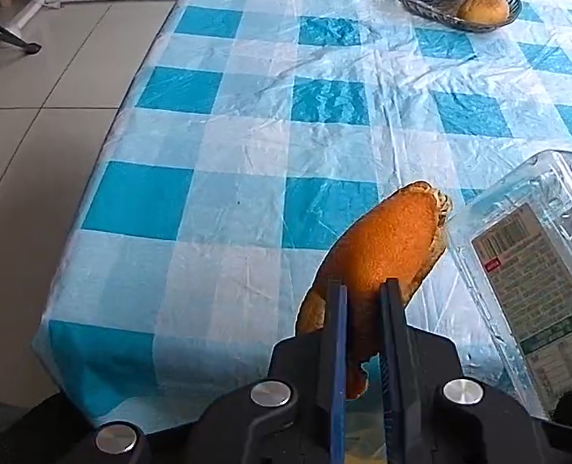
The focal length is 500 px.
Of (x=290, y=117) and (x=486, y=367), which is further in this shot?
(x=290, y=117)

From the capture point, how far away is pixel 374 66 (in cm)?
39.1

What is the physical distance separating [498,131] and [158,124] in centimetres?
24.5

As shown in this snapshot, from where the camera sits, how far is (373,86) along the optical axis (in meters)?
0.370

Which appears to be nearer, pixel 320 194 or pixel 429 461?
pixel 429 461

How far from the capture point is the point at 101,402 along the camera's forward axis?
23.4 cm

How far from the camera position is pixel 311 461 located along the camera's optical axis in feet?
0.237

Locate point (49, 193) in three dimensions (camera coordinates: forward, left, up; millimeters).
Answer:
(878, 454, 61)

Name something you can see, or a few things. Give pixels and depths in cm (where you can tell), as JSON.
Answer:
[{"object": "dish", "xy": [455, 5], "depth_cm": 48.0}, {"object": "bottle", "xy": [567, 282]}, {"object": "checked table", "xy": [228, 162], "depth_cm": 30.4}]

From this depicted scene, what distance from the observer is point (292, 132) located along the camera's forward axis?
32.7cm

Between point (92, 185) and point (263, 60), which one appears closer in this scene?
point (92, 185)

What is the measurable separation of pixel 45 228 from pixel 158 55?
569mm

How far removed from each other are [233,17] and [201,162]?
0.204 meters

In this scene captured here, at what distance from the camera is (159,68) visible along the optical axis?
371 millimetres

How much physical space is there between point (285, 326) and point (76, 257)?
11.5 cm

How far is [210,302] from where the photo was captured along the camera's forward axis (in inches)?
9.30

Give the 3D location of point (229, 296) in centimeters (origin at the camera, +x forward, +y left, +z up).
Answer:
(24.0, 2.8, -3.1)

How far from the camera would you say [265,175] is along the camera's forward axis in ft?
0.974
